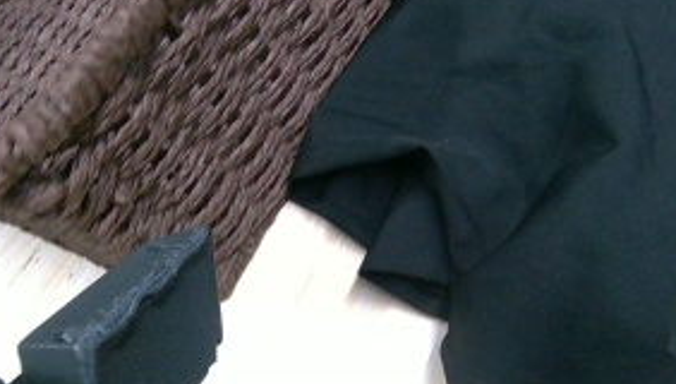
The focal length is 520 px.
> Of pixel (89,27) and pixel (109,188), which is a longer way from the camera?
pixel (89,27)
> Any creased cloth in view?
yep
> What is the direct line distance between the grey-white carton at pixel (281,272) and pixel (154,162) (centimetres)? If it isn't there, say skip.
skip
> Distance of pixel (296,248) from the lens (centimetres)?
roughly 23.7 cm
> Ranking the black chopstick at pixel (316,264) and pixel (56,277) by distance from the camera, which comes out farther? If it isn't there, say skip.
skip
